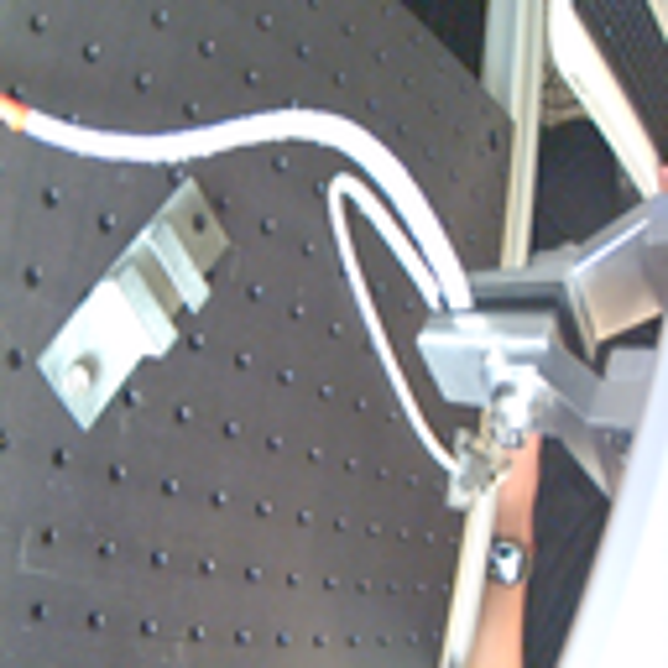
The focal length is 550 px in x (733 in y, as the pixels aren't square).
[request] Of the spot at pixel (399,23) and the spot at pixel (180,446), which is a longer way from the camera?
[reply] I think the spot at pixel (399,23).
[request] Estimate how far from the lens the spot at pixel (294,284) is. In millimeters, please. A rough figure will do.
[reply] Depth: 270 mm.
[request] farther from camera: the spot at pixel (305,185) than the spot at pixel (80,221)? (yes/no)
[reply] yes
[request] The spot at pixel (185,185) to the spot at pixel (180,446), how far (millimeters)? A rough figure will do.
[reply] 86 mm or so.
[request] How distant is the spot at pixel (294,284) from the spot at pixel (159,613) (millimeters)? A rough figure will do.
[reply] Somewhere around 134 mm.
[request] depth of the spot at pixel (185,185)
In millimeters, please. A rough figure will do.
[reply] Looks like 231 mm.
